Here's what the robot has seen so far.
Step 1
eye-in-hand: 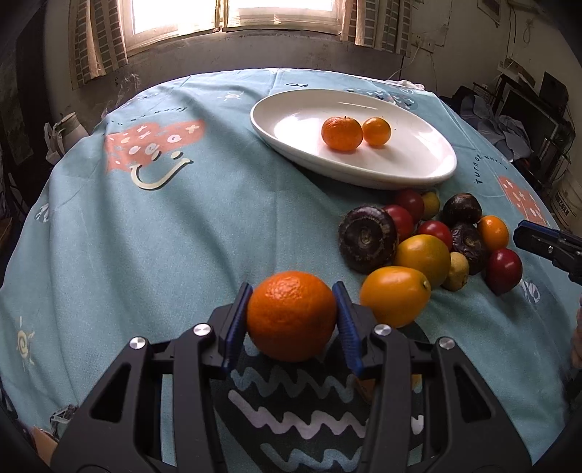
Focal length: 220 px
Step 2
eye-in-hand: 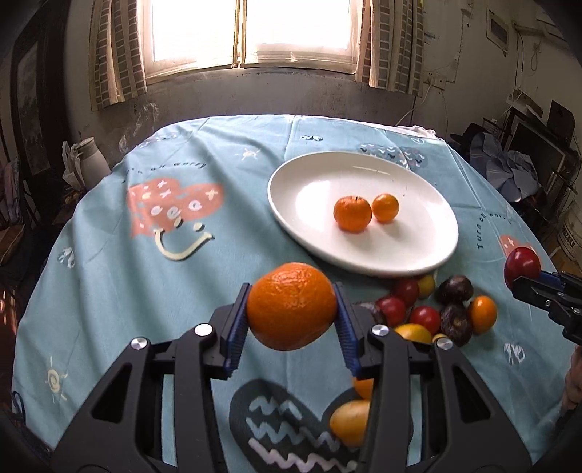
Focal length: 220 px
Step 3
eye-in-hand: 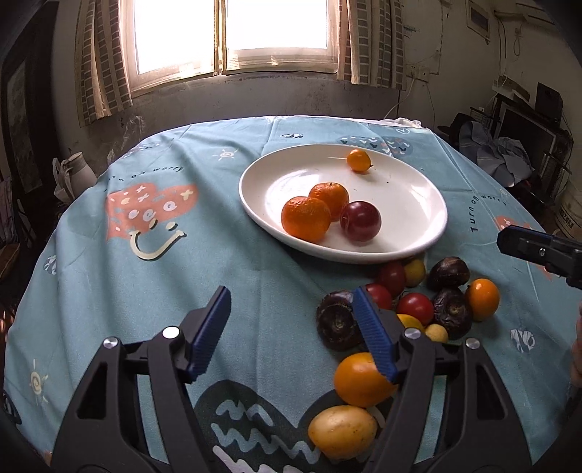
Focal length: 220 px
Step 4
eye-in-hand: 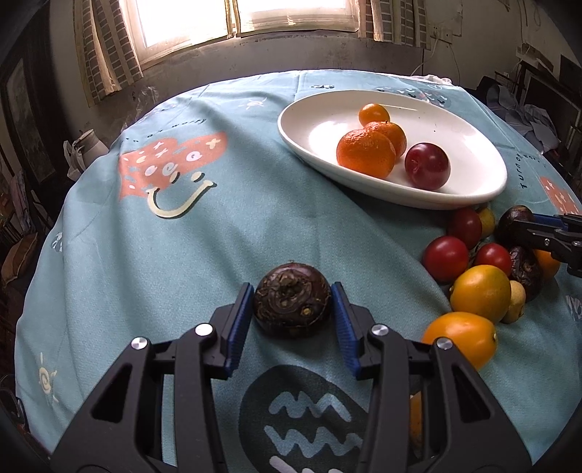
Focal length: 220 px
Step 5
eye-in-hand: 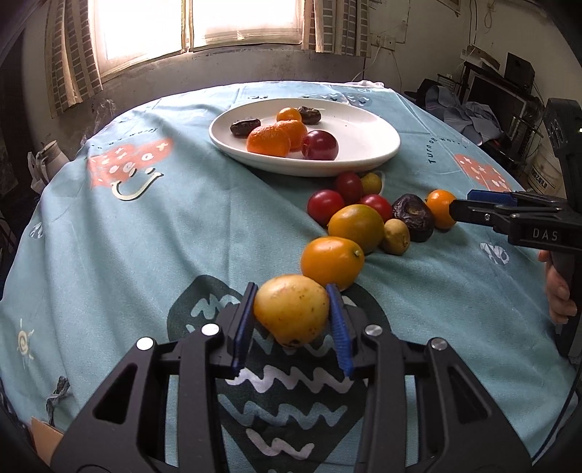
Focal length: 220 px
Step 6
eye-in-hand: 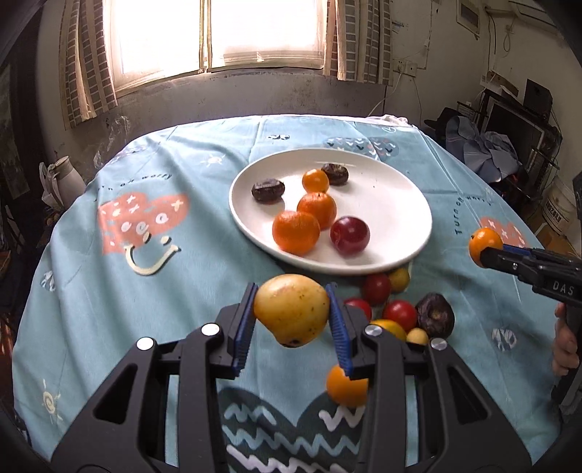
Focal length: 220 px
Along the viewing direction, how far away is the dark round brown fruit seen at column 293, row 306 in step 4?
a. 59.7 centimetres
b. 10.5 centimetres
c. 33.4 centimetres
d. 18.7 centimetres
b
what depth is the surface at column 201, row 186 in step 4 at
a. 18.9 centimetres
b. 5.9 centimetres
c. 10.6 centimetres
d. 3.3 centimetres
a
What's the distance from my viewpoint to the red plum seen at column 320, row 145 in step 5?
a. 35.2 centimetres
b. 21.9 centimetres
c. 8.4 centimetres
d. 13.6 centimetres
b
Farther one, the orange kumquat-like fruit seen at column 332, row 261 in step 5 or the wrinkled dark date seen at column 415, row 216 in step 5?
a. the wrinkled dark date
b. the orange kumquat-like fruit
a
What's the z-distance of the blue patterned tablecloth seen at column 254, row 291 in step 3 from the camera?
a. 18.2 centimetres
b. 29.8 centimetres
a
